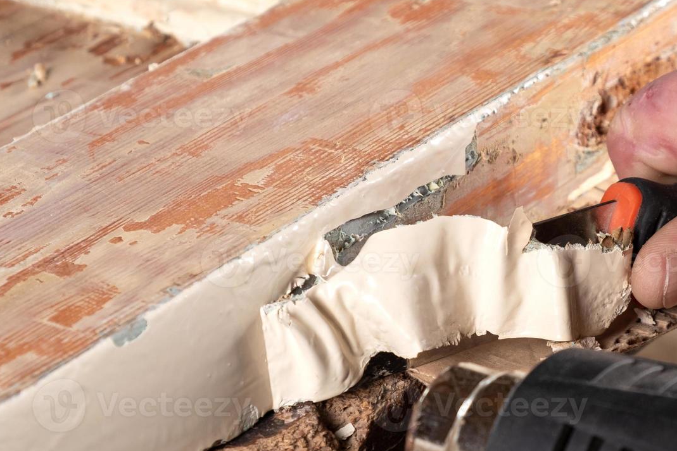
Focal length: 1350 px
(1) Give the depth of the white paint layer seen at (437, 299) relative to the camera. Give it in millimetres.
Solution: The white paint layer seen at (437, 299) sits about 321 millimetres away.
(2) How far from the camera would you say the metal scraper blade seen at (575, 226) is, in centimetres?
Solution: 34 centimetres from the camera.
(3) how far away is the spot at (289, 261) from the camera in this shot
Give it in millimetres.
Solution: Its depth is about 310 millimetres.
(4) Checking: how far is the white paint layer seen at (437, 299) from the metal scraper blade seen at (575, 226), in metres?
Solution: They're about 0.04 metres apart.
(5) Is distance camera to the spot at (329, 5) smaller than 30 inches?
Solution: Yes
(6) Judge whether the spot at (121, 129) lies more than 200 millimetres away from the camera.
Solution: Yes
